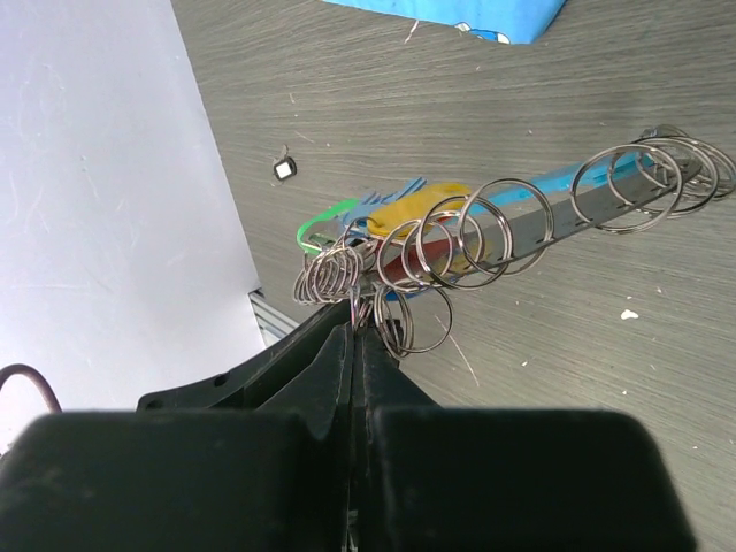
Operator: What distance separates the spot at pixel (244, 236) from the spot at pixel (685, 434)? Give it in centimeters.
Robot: 69.0 cm.
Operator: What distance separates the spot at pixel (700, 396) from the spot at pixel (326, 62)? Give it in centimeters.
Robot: 38.0 cm.
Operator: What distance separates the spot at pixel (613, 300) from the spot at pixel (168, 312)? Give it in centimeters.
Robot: 67.8 cm.
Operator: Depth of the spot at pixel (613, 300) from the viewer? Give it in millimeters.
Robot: 288 mm.
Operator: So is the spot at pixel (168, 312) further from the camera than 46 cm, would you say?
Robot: Yes.
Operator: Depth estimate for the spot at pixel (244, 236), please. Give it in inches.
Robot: 31.8 in.
